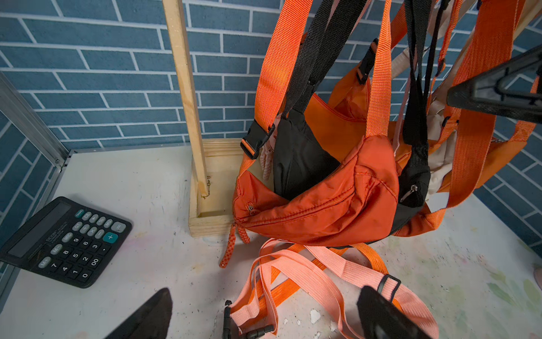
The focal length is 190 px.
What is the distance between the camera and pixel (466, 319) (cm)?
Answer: 37.3 centimeters.
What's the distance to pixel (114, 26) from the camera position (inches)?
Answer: 14.2 inches.
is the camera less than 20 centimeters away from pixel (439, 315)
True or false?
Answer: False.
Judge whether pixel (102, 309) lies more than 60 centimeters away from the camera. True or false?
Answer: False.
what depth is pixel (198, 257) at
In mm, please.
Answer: 369 millimeters.
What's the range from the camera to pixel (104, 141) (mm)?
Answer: 519 millimeters.
